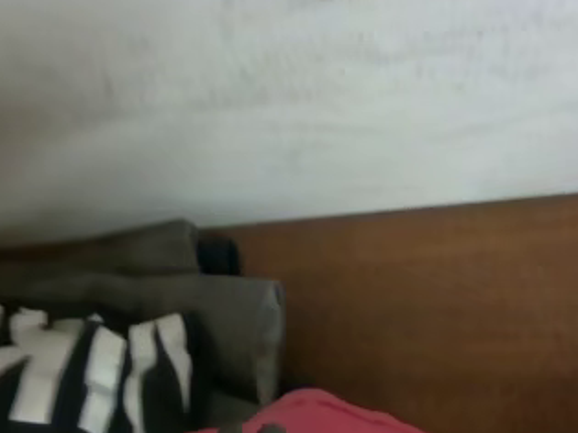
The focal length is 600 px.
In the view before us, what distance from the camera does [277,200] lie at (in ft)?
1.193

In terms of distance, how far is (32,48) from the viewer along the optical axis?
0.256 meters

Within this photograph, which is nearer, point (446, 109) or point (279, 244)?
point (446, 109)

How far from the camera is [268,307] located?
0.300 m

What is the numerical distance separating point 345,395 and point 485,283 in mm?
100

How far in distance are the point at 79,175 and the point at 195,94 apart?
10.3 cm

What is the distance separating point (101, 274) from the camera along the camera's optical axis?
32.9cm

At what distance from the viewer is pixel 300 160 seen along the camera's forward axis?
1.072 feet

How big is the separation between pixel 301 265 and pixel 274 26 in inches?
6.38

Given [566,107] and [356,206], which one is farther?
[356,206]

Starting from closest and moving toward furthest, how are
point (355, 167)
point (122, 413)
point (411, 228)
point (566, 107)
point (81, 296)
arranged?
1. point (122, 413)
2. point (566, 107)
3. point (81, 296)
4. point (355, 167)
5. point (411, 228)

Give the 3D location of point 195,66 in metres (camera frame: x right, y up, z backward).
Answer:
(-0.042, 0.066, -0.265)

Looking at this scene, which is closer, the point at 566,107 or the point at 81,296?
the point at 566,107

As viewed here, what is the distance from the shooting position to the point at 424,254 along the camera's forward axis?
0.353 metres

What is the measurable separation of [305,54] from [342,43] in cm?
1.6

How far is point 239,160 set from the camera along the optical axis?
12.88 inches

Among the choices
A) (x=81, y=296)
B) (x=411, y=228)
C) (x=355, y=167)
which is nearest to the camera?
(x=81, y=296)

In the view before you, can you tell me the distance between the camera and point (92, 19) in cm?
24.3

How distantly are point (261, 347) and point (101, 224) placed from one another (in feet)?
0.525

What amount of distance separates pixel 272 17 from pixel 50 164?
16.4 centimetres

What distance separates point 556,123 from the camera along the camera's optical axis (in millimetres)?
297

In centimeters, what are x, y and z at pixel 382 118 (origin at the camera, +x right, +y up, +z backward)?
(4.5, 4.7, -29.5)

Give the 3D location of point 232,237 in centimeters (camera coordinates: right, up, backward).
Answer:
(-3.7, -1.4, -38.3)
